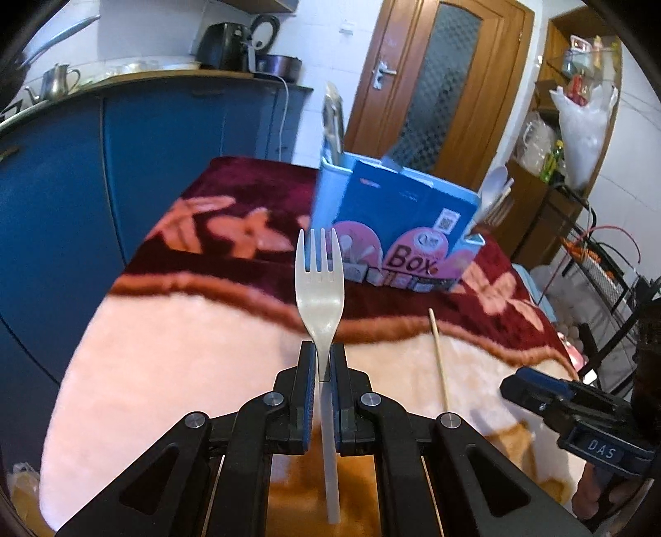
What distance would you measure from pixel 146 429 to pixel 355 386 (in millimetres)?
134

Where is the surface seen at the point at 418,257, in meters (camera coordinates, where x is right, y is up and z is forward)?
(0.088, 0.024, 0.229)

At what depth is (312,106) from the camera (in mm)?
1250

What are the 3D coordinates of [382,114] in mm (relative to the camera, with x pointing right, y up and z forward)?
(317, 935, 1171)

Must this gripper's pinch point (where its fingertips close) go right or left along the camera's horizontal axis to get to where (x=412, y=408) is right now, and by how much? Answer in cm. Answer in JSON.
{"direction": "right", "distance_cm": 6.4}

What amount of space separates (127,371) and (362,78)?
5.077 ft

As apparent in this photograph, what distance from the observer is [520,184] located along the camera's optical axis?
855 millimetres

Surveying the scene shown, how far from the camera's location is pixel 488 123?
1.01 metres

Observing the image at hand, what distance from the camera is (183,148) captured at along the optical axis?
0.59 m

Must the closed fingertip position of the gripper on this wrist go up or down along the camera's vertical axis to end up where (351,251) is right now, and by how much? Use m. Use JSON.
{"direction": "up", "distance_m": 0.063}

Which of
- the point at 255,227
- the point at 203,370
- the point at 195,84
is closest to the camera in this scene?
the point at 203,370

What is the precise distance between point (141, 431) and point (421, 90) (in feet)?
5.23

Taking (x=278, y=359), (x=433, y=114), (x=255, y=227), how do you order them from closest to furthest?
1. (x=278, y=359)
2. (x=255, y=227)
3. (x=433, y=114)

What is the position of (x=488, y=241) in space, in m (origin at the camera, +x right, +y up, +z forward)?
(0.327, 0.083, 0.432)

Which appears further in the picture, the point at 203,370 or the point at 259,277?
the point at 259,277

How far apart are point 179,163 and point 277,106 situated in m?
0.64

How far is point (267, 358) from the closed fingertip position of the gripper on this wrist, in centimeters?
6.1

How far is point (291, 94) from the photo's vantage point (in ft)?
3.43

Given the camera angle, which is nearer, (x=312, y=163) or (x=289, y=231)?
(x=289, y=231)

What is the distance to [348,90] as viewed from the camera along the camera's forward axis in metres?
1.14

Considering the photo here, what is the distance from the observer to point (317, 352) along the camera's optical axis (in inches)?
4.60

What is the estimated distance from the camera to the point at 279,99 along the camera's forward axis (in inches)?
37.41

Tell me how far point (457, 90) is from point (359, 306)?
1.47m

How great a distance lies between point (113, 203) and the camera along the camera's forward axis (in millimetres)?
427

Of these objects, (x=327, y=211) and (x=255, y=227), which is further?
(x=255, y=227)

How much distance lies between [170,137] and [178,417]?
69.3 centimetres

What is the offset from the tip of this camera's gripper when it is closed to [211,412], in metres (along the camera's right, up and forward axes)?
(-0.070, -0.046, 0.002)
